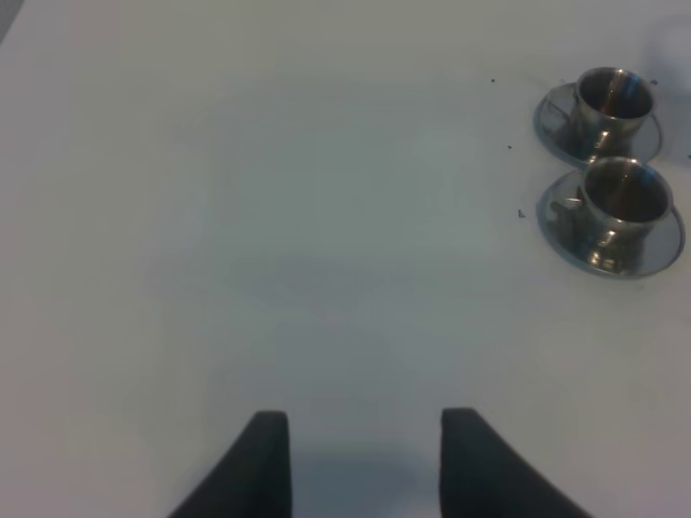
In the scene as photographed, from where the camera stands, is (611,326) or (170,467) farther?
(611,326)

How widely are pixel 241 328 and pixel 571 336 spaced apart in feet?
0.616

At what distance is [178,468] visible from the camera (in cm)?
32.7

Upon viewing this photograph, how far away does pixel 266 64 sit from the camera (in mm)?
491

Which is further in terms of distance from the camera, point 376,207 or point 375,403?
point 376,207

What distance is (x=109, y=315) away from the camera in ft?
1.220

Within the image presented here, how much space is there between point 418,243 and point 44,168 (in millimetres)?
245

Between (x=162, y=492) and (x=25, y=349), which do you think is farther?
(x=25, y=349)

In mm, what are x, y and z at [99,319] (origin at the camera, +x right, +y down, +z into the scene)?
(-137, 36, 370)

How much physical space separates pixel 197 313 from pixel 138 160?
4.91 inches

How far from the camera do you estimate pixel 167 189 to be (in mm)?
423

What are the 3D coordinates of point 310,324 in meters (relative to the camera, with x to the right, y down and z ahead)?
(-0.019, 0.039, 0.373)

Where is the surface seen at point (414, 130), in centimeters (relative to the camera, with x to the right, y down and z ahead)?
(4.9, -8.8, 46.0)

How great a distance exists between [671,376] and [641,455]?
0.172ft

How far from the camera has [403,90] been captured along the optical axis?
48.2 cm

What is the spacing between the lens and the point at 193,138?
1.469ft

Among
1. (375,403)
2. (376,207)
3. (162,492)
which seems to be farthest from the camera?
(376,207)

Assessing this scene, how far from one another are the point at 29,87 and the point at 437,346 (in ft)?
1.109

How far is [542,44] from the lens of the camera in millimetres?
515

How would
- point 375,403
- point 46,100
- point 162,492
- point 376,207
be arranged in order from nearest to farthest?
point 162,492
point 375,403
point 376,207
point 46,100

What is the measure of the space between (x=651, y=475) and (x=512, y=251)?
144 millimetres

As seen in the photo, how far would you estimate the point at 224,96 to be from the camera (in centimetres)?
47.1

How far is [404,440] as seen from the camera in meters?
0.338
